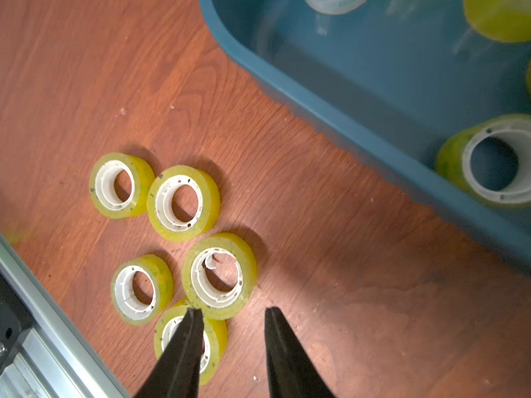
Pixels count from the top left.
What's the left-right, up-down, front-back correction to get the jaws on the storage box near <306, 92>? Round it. right by 0.02 metres, up by 0.08 metres and forward by 0.03 metres
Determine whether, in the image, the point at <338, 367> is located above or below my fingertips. below
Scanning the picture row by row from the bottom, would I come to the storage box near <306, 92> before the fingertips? no
